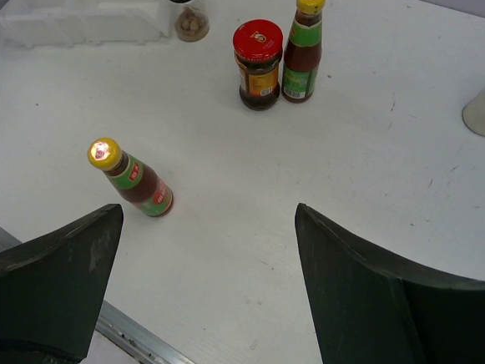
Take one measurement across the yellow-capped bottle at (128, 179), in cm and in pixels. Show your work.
Actual size ≈ 4.3 cm
Edge pixels: (118, 190), (144, 164)
Size in the image = √((144 - 118)² + (190 - 164)²) = 37 px
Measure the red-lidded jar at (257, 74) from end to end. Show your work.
Actual size ≈ 14.1 cm
Edge pixels: (257, 19), (257, 110)
Size in the image = 110 - 19 = 91 px
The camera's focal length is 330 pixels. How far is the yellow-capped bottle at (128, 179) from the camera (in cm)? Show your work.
Distance from the camera = focal length × actual size / size in the image = 330 × 4.3 / 37 = 38.4 cm
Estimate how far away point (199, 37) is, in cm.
60.6
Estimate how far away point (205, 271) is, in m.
0.461
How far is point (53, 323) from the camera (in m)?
0.090
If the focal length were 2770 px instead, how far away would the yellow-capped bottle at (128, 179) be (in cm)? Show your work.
Distance from the camera = focal length × actual size / size in the image = 2770 × 4.3 / 37 = 321.9 cm
